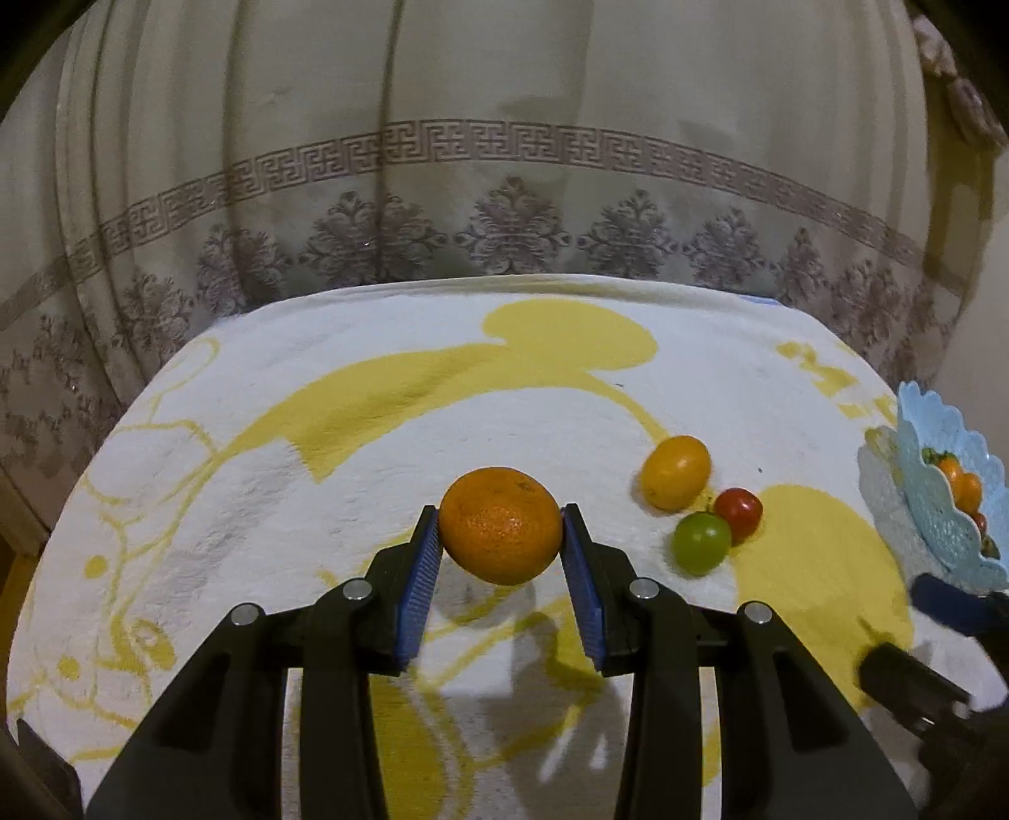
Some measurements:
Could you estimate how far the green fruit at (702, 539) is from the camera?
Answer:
approximately 15.0 centimetres
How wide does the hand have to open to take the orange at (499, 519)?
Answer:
approximately 3.7 centimetres
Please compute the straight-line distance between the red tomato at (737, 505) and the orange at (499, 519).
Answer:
approximately 13.6 centimetres
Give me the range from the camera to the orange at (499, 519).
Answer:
approximately 10.3 centimetres
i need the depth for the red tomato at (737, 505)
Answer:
approximately 16.6 centimetres
